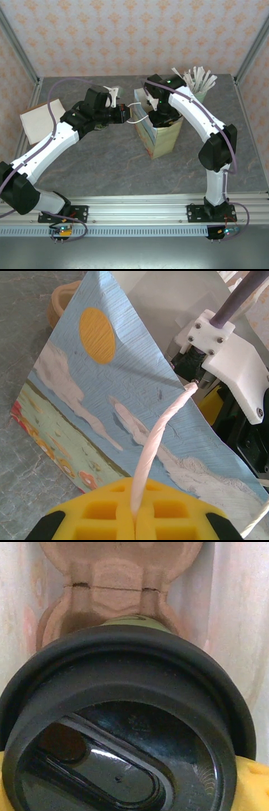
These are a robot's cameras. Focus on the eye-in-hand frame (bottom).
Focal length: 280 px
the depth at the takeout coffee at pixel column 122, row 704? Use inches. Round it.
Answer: Approx. 3 in
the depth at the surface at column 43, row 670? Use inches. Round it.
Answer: Approx. 3 in
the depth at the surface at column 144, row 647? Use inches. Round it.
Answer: Approx. 3 in
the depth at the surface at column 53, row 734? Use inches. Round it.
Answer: Approx. 3 in
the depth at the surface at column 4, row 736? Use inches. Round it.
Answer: Approx. 4 in
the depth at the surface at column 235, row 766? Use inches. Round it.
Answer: Approx. 3 in
